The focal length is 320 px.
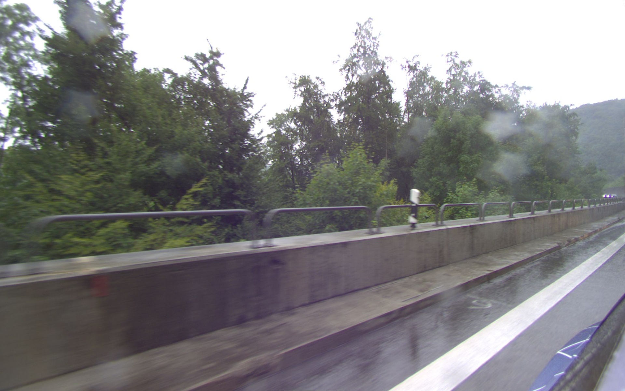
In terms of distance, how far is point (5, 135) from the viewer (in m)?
19.5

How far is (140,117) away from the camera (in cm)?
1396

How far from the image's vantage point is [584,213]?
567 inches

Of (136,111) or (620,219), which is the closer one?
(136,111)

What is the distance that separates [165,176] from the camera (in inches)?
578

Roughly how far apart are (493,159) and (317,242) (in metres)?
17.1

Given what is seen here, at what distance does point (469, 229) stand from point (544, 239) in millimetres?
4975

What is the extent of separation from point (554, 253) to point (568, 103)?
2663 inches

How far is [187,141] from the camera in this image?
1461 cm

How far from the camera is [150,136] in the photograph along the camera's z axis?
49.2 feet

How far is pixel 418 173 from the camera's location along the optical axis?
26.5 meters

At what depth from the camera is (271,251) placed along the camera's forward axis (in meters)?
18.0

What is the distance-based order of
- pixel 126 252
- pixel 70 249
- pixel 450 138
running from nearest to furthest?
pixel 126 252, pixel 70 249, pixel 450 138

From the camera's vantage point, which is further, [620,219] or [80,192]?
[620,219]

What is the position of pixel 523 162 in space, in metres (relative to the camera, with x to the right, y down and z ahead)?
(16.98, -2.23, 25.44)

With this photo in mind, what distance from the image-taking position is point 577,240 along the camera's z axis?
1002cm

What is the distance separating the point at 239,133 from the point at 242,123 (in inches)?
22.6

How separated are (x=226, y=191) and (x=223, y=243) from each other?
4518mm

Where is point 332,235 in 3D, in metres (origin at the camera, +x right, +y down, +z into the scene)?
(1.19, 2.05, 15.78)

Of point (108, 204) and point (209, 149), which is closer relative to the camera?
point (108, 204)

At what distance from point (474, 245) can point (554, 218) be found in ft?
20.8

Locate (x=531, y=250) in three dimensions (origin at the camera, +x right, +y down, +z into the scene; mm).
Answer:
(5269, 1339, 7643)

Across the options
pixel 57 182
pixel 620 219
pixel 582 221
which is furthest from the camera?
pixel 620 219
